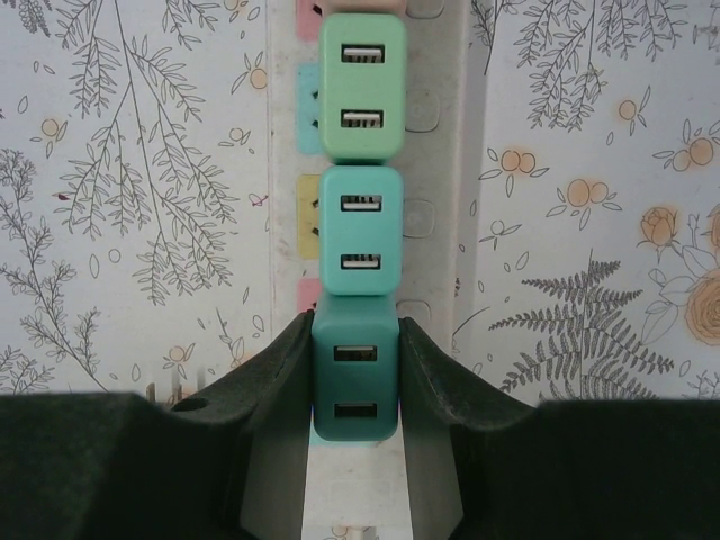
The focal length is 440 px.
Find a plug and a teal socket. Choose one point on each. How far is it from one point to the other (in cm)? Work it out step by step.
Plug: pixel (356, 329), depth ≈ 12.5 cm
Teal socket: pixel (363, 45), depth ≈ 12.4 cm
Gap in the image plane ≈ 8.0 cm
Depth gap = 12.5 - 12.4 = 0.1 cm
Straight-line distance = √(gap in the image plane² + depth gap²) = √(8.0² + 0.1²) = 8.0 cm
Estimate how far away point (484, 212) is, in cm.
21.1
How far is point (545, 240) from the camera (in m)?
0.214
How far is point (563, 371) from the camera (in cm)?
22.7
